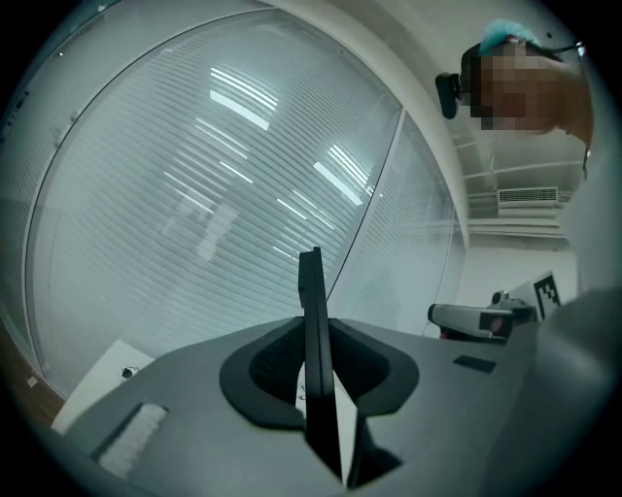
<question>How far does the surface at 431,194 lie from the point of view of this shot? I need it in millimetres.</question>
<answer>831 millimetres.</answer>
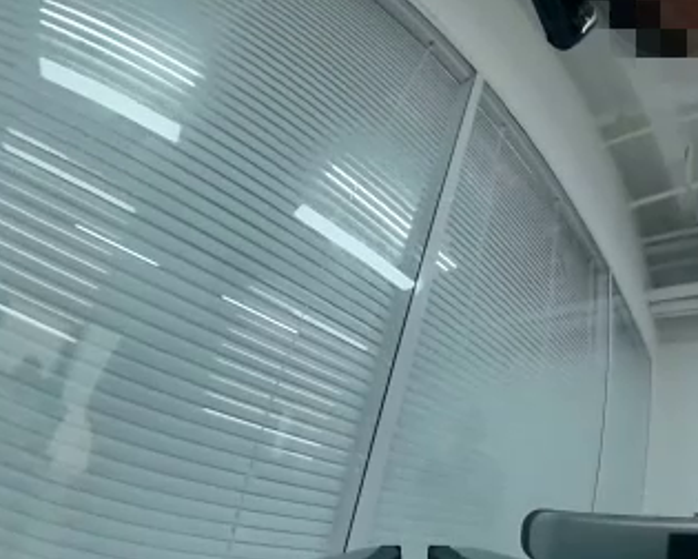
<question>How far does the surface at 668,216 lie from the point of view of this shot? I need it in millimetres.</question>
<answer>1774 millimetres.</answer>
